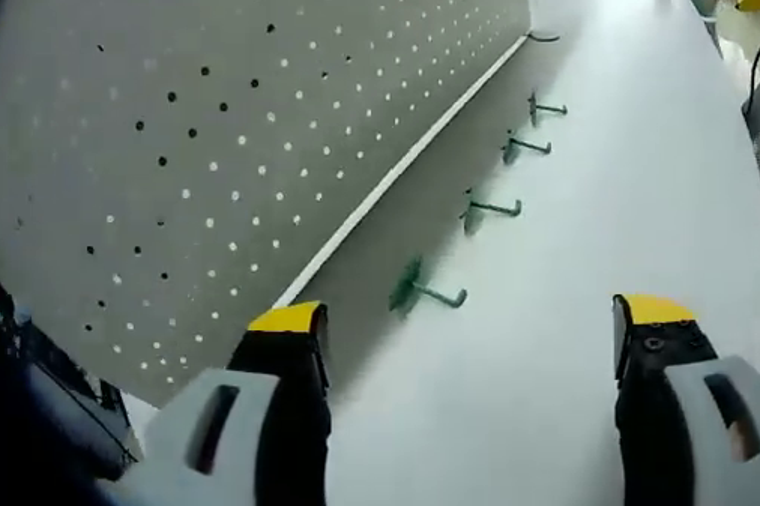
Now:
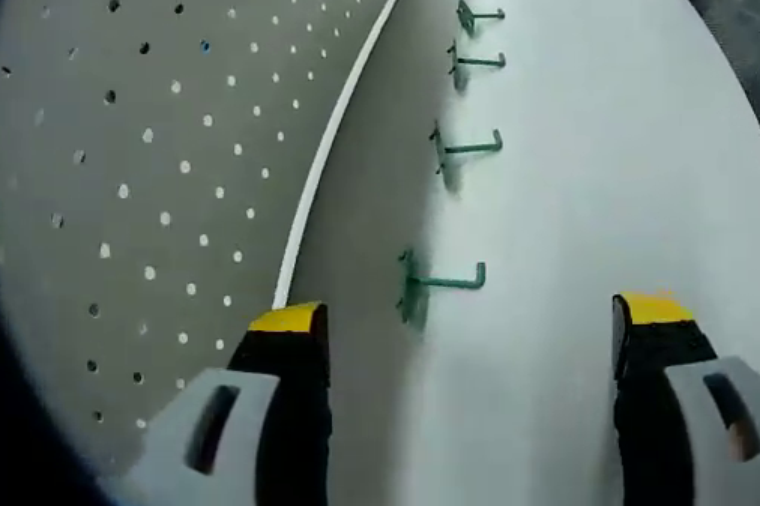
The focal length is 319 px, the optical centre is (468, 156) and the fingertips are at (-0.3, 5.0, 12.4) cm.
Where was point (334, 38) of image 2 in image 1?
[409, 110]
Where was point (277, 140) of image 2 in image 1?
[336, 176]
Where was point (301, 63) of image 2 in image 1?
[373, 125]
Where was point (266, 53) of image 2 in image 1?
[345, 110]
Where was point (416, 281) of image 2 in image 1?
[412, 285]
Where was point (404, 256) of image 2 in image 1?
[411, 265]
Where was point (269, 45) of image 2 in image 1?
[349, 104]
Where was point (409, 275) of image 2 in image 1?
[408, 279]
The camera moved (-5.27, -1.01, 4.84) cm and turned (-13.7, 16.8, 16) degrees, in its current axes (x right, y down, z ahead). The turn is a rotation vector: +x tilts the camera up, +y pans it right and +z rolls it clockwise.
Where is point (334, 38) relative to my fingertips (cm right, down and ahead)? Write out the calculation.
Same point in image 1: (409, 110)
Lens distortion: too large to triangulate
Depth by eye: about 22.5 cm
Right of the camera: about -10.7 cm
Down from the camera: about -9.4 cm
Offset = (right, down, depth) - fingertips = (-10.7, -9.4, 22.5) - (-0.3, 5.0, 12.4) = (-10.4, -14.4, 10.1) cm
Between the fingers? no
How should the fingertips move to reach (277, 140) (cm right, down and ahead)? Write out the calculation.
Same point in image 1: (336, 176)
Lens distortion: too large to triangulate
Depth by eye: about 17.0 cm
Right of the camera: about -11.8 cm
Down from the camera: about -1.0 cm
Offset = (right, down, depth) - fingertips = (-11.8, -1.0, 17.0) - (-0.3, 5.0, 12.4) = (-11.5, -6.0, 4.6) cm
Between the fingers? no
